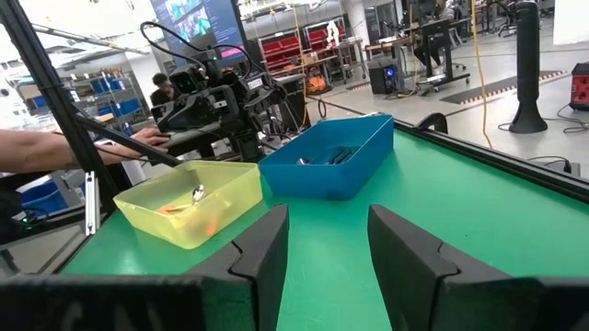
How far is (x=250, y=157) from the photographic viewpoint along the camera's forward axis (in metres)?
0.755

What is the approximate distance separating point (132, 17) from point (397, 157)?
4.956m

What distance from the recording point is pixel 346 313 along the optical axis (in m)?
0.315

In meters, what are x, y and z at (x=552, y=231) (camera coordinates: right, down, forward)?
(0.296, 0.074, 0.344)

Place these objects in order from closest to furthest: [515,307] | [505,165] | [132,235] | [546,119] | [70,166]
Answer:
[515,307] → [505,165] → [132,235] → [70,166] → [546,119]

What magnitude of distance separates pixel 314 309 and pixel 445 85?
195.77 inches

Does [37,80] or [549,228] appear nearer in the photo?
[549,228]

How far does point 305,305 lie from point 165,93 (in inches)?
20.03

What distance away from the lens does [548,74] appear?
3.648m

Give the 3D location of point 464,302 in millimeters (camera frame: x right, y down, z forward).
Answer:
(29, 24, 52)

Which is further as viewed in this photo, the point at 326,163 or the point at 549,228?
the point at 326,163

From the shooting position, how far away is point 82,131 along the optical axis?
0.662 metres

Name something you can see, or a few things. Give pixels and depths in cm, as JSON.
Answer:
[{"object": "dark blue bin", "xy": [327, 170], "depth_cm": 49.2}]

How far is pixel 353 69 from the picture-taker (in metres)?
5.606

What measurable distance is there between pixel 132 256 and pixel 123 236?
99 millimetres

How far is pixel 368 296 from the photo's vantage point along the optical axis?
0.328 m

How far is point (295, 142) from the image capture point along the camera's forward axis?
0.685m

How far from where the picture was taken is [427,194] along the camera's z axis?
477 millimetres
